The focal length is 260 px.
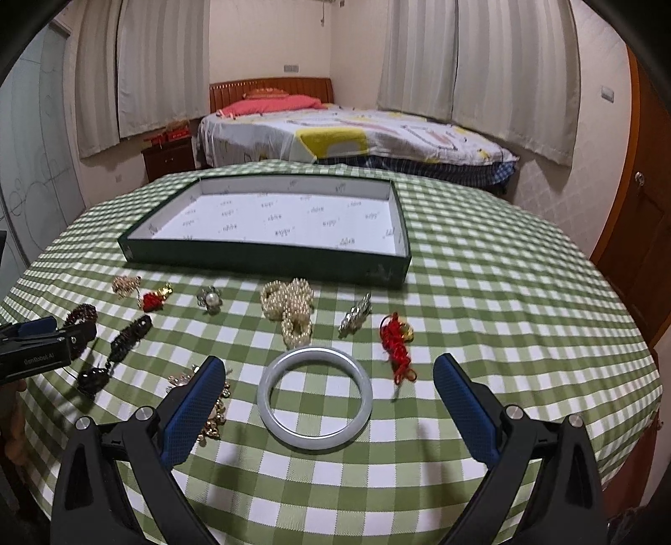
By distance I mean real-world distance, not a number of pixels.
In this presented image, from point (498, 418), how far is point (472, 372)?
0.101 m

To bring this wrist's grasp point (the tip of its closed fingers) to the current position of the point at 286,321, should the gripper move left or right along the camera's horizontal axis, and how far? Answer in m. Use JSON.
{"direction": "left", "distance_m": 0.030}

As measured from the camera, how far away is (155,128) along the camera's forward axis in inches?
62.07

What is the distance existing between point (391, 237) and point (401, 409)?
196 mm

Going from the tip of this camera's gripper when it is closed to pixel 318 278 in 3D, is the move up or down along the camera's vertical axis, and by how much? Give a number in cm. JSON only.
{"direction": "up", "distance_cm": 4.5}

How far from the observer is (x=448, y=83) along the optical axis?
118.8cm

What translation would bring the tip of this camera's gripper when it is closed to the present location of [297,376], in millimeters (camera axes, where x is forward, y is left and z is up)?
(26, 19, -20)

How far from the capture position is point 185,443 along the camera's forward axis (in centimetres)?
6.5

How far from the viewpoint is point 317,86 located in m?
2.170

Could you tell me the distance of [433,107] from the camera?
4.481 feet

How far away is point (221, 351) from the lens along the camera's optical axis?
16.7 centimetres

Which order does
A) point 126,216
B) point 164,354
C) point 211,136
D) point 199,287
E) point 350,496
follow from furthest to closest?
point 211,136 > point 126,216 > point 199,287 > point 164,354 > point 350,496

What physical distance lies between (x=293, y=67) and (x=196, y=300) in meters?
2.934

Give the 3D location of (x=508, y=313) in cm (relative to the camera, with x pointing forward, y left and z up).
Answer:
(19.4, -16.9, -2.4)

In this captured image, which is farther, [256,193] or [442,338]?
[256,193]

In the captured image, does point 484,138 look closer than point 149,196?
No

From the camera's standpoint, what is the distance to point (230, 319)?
19.0 centimetres

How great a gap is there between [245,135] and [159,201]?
1.990ft

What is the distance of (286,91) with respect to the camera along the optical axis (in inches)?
80.71

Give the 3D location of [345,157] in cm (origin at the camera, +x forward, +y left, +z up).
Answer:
(64.3, -5.2, 35.8)

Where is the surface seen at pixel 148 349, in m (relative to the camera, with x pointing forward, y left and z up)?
(0.162, 0.140, -0.048)

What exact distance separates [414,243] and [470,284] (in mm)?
81

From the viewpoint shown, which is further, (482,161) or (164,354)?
(482,161)

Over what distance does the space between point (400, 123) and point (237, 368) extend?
125.4 cm

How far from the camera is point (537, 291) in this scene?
0.719 ft

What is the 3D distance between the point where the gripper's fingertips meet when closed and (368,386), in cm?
3.5

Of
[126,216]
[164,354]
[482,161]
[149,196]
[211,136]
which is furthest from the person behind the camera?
[211,136]
